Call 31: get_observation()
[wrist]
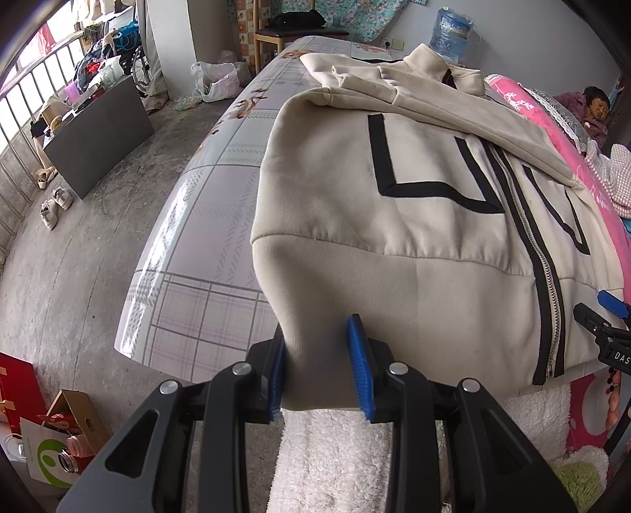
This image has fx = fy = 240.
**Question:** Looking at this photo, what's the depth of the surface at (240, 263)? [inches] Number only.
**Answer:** 5.6

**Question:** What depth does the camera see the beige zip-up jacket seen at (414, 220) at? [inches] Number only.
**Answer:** 5.9

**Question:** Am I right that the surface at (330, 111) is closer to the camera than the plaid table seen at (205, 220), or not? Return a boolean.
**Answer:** False

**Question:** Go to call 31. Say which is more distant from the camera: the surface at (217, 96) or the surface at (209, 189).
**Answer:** surface at (217, 96)

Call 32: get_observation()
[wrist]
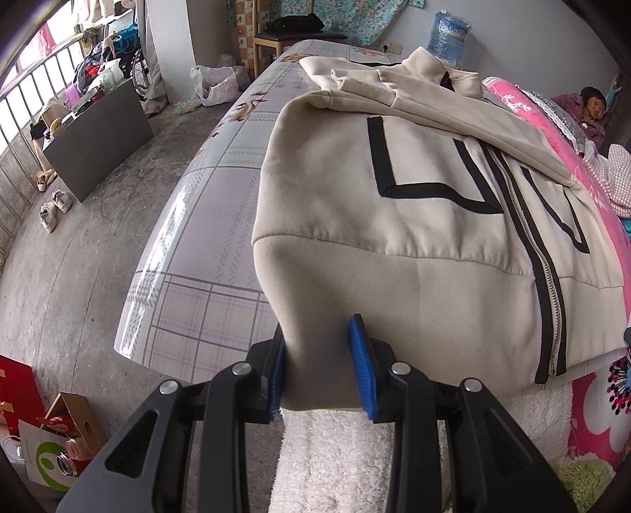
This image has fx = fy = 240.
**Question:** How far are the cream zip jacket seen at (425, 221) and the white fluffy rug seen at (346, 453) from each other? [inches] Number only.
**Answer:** 6.3

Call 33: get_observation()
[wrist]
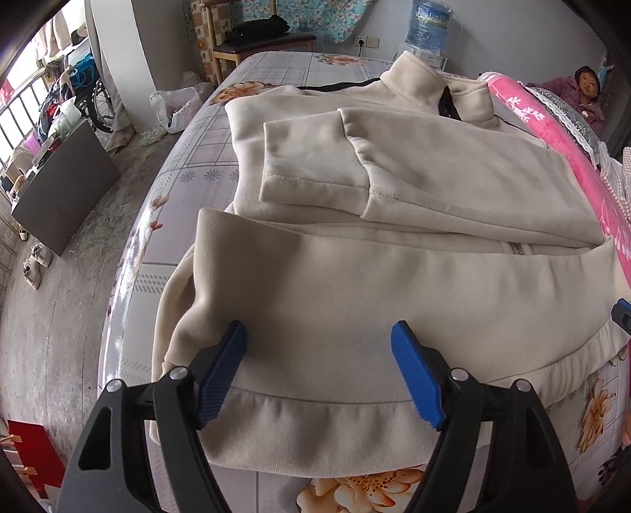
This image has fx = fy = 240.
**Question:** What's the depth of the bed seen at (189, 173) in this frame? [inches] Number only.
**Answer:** 7.1

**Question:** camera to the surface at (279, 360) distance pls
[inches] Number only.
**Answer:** 4.2

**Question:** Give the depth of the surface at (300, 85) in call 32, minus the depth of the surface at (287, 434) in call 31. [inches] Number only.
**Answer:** 4.6

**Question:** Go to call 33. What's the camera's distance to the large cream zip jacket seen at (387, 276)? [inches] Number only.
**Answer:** 5.1

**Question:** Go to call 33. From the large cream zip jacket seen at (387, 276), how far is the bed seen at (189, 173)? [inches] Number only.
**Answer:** 7.1

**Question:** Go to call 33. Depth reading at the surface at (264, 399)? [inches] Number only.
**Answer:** 3.9

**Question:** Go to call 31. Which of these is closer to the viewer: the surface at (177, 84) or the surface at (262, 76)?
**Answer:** surface at (262, 76)

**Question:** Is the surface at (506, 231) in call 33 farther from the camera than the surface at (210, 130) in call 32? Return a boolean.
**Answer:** False

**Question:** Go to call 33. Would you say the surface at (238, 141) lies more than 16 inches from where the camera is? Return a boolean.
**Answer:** False

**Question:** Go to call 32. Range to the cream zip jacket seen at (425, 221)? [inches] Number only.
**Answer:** 5.8

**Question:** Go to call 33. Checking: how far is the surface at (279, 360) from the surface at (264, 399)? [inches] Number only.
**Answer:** 0.8

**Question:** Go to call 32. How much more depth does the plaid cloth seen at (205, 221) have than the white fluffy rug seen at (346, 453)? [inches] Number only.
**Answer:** 1.5

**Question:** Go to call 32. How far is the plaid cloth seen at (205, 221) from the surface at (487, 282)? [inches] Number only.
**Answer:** 7.7

